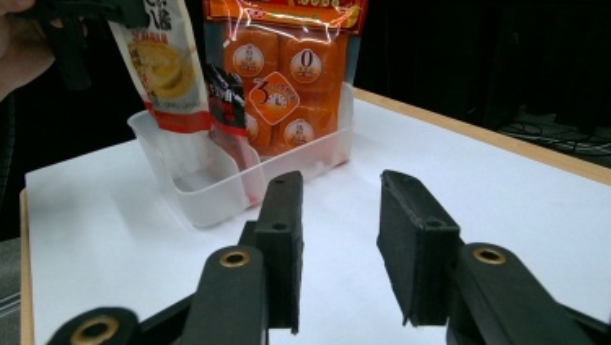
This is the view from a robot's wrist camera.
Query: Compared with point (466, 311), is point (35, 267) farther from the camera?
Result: Yes.
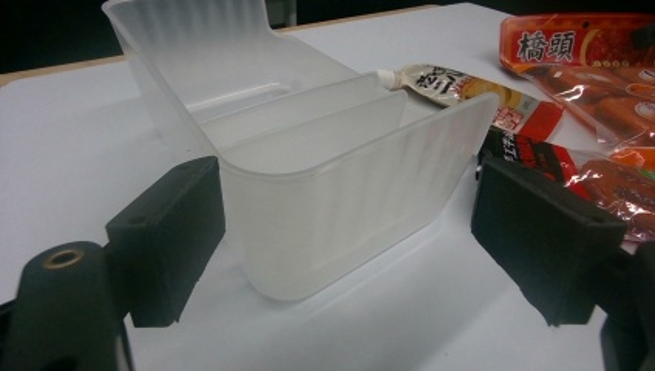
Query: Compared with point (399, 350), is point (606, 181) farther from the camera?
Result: Yes.
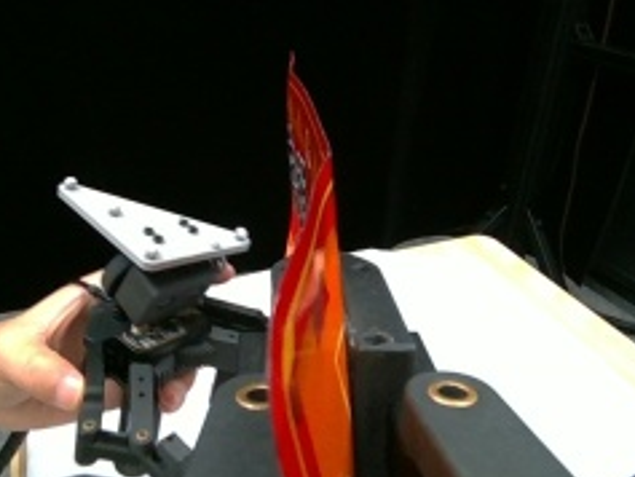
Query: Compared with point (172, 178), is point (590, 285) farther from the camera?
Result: Yes.
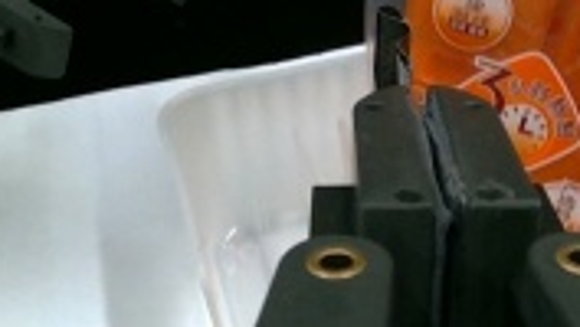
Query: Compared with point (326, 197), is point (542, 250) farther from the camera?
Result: No.
